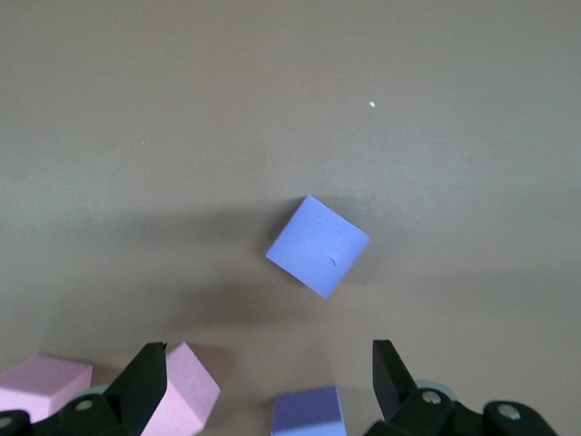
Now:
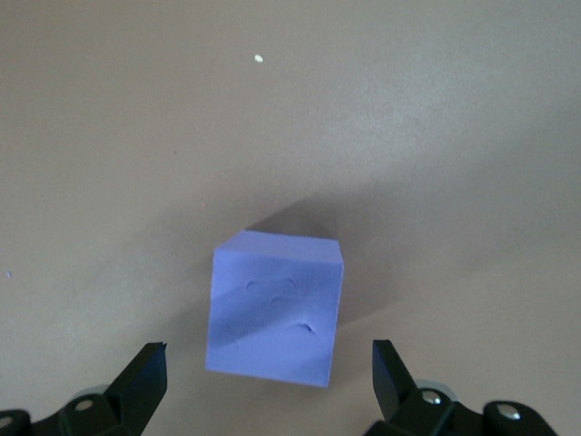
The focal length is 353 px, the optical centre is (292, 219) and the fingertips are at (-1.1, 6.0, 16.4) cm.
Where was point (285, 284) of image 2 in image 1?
[336, 232]
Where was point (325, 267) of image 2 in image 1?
[361, 235]
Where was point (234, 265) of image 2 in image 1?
[315, 208]
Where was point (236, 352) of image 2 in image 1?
[288, 254]
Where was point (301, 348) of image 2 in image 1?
[324, 271]
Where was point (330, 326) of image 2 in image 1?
[346, 268]
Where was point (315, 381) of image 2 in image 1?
[321, 292]
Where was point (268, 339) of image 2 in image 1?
[309, 256]
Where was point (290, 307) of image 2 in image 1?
[331, 246]
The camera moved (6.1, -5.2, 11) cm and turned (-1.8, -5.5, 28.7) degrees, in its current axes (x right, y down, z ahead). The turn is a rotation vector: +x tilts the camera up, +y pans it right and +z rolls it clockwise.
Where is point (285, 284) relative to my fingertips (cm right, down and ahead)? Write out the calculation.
In image 1: (336, 232)
Lens distortion: small
Corrected for the turn = (336, 232) rotated by (1.8, 5.5, -28.7) degrees = (368, 190)
Disparity in y = 190 - 284 = -94 px
Pixels from centre = 190 - 219 = -29 px
Depth = (focal length · move down - pixels from centre · move ahead) / disparity = (353 · (-5.2) - (-29) · 11) / (-94) = (-1835.6 - (-319)) / (-94) = -1516.6 / (-94) = 16.1 cm
Right of the camera = (x - centre x) · depth / focal length = (285 - 292) · 16.1 / 353 = -0.3 cm
Down from the camera = (y - centre y) · depth / focal length = (284 - 219) · 16.1 / 353 = 3.0 cm
Offset = (right, down, depth) - fingertips = (-0.3, 3.0, 16.1) - (-1.1, 6.0, 16.4) = (0.8, -3.0, -0.3) cm
If I closed now, would that point be between the fingertips? no
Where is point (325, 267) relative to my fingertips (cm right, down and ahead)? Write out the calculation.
In image 1: (361, 235)
Lens distortion: small
Corrected for the turn = (361, 235) rotated by (1.8, 5.5, -28.7) degrees = (392, 180)
Disparity in y = 180 - 267 = -87 px
Pixels from centre = 180 - 219 = -39 px
Depth = (focal length · move down - pixels from centre · move ahead) / disparity = (353 · (-5.2) - (-39) · 11) / (-87) = (-1835.6 - (-429)) / (-87) = -1406.6 / (-87) = 16.2 cm
Right of the camera = (x - centre x) · depth / focal length = (325 - 292) · 16.2 / 353 = 1.5 cm
Down from the camera = (y - centre y) · depth / focal length = (267 - 219) · 16.2 / 353 = 2.2 cm
Offset = (right, down, depth) - fingertips = (1.5, 2.2, 16.2) - (-1.1, 6.0, 16.4) = (2.6, -3.8, -0.2) cm
If I closed now, would that point be between the fingertips? no
